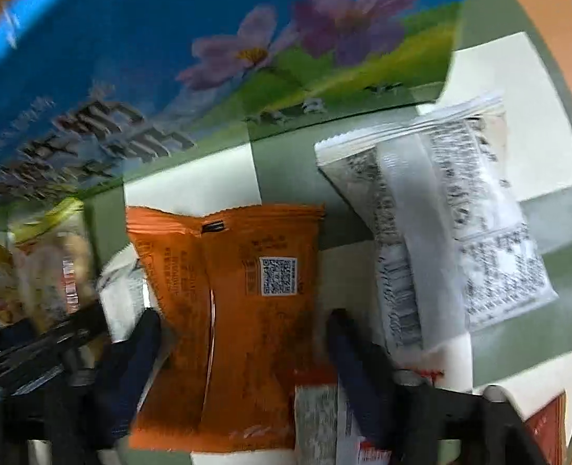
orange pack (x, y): [230, 320]
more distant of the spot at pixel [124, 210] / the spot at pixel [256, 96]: The spot at pixel [124, 210].
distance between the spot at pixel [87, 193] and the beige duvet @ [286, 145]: Not in this picture.
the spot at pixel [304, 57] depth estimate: 8.4 centimetres.
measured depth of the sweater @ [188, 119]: No sweater in this image.
